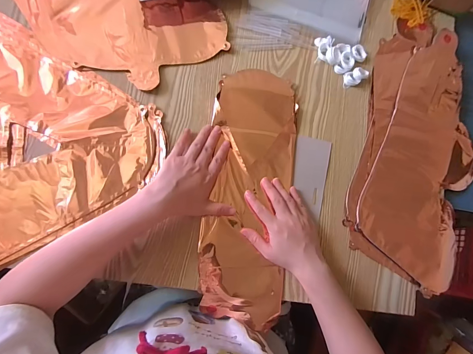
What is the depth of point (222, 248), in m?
0.43
